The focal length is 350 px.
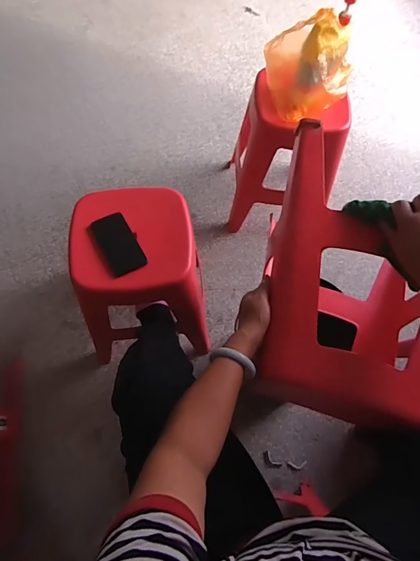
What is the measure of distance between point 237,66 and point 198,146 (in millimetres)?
595

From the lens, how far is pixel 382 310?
0.846 m

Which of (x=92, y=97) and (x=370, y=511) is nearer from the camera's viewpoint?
(x=370, y=511)

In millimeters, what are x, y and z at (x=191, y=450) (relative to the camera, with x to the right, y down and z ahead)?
(-23, 212, 437)

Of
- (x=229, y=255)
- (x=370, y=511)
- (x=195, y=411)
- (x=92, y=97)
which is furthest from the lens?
(x=92, y=97)

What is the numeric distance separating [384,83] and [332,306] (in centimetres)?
162.1

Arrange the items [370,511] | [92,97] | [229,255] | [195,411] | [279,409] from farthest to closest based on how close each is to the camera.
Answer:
[92,97]
[229,255]
[279,409]
[370,511]
[195,411]

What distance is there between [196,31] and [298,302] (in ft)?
6.266

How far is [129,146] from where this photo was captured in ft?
5.069

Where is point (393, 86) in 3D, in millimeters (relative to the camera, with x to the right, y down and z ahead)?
(972, -1025, 1852)

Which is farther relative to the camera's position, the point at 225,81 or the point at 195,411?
the point at 225,81

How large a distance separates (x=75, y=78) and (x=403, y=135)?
1.637 meters

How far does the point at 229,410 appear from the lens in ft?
1.634

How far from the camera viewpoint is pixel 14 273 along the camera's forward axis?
1277mm

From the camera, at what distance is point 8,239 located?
4.410 feet

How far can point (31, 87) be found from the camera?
1784mm

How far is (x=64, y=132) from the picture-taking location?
5.250 feet

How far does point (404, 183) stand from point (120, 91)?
4.521 feet

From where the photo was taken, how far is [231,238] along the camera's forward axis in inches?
53.94

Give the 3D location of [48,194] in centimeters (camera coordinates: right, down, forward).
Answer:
(-65.4, -34.9, 141.7)

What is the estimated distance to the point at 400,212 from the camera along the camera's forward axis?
1.753 ft

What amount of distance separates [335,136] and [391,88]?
3.920 ft
